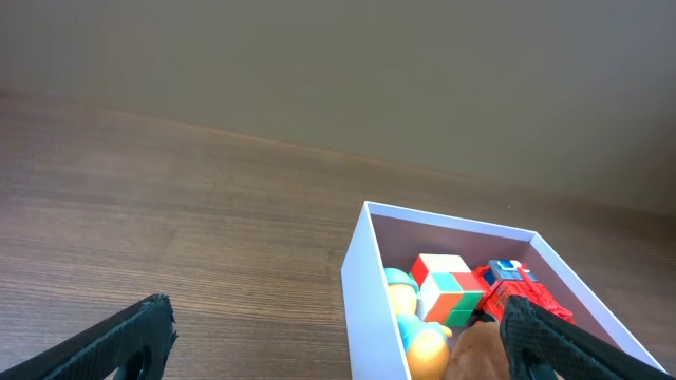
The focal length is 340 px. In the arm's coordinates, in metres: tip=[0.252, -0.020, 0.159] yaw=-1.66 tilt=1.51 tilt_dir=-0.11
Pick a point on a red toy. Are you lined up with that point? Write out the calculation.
Red toy: pixel (505, 278)
Spot straight below the gripper: below the image
Offset right in the image ≈ 0.186 m
Offset up in the image ≈ 0.167 m
Image right, in the arm's axes = (cos(yaw), sin(yaw)) = (cos(-1.66), sin(-1.66)) = (-0.089, -0.996)
Image up, in the arm's axes = (-sin(yaw), cos(yaw)) = (0.996, -0.089)
Move = offset right × image right + offset up × image up = 0.186 × (-0.089, -0.996) + 0.167 × (0.996, -0.089) = (0.150, -0.200) m
New position = tip + move = (0.252, -0.020) + (0.150, -0.200) = (0.402, -0.220) m
Distance to move = √(0.150² + (-0.200)²) = 0.250 m
Lined up (within 0.02 m)? 0.250 ≥ 0.02, so no
